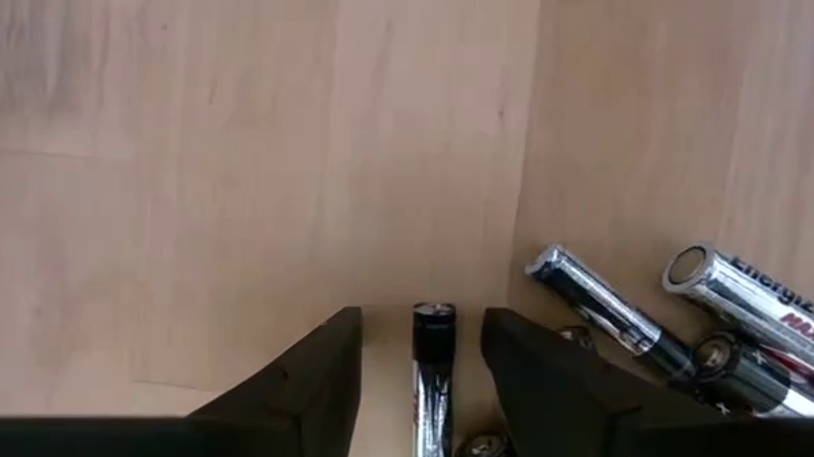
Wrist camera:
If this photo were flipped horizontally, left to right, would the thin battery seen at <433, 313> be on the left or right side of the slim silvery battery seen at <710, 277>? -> right
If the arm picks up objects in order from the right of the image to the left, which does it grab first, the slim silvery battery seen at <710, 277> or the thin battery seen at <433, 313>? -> the slim silvery battery
